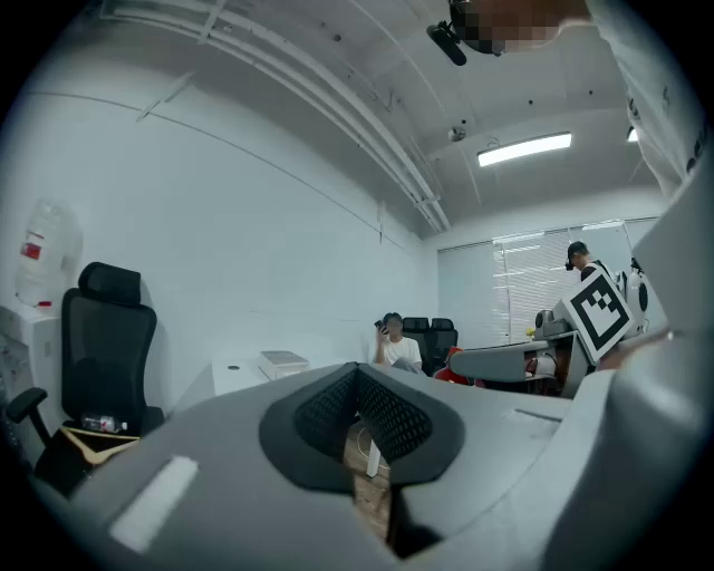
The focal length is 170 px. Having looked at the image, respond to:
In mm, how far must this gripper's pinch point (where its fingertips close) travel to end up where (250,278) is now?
1068

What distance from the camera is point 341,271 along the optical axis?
1529 mm

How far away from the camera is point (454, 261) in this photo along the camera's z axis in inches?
108.86

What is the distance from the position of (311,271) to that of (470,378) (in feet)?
4.118

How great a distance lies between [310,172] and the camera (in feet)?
4.367

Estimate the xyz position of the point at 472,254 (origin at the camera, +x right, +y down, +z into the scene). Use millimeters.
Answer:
(2008, -487, 2578)

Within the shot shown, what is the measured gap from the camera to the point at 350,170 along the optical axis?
5.799ft

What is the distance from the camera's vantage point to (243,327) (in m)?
0.880

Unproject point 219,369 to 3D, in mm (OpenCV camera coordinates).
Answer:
(-682, 432, 640)

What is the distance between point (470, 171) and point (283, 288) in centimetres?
267.3

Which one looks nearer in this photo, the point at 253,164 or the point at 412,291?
the point at 253,164

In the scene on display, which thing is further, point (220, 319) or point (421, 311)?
point (421, 311)

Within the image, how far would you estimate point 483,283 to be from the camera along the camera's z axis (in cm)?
239.3

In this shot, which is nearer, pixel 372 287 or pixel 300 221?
pixel 300 221

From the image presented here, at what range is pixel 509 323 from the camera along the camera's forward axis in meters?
2.025

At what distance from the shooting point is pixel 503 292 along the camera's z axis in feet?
7.095

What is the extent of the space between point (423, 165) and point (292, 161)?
2077 mm

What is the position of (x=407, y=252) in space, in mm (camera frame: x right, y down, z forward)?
(823, -491, 2646)

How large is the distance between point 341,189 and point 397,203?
1309mm

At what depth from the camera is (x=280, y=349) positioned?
3.407 ft

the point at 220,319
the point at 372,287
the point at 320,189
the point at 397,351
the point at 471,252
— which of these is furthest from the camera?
the point at 471,252

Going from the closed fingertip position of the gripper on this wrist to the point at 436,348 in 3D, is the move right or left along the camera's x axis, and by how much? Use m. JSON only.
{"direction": "right", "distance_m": 0.888}

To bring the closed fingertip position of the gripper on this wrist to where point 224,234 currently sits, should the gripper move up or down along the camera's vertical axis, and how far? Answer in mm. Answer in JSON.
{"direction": "up", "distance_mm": 338}

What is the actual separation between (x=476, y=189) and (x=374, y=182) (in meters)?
1.663

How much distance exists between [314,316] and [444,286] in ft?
8.010

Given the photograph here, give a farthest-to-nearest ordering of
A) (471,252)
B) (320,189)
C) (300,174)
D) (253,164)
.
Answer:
(471,252) > (320,189) > (300,174) > (253,164)

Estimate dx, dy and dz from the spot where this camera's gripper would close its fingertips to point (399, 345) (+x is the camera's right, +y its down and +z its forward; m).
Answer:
(0.429, 0.586, 1.520)
